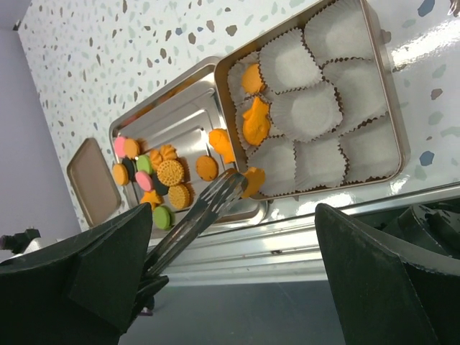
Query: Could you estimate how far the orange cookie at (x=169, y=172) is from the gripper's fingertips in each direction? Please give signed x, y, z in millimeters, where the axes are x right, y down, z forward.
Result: (-114, -26, 348)
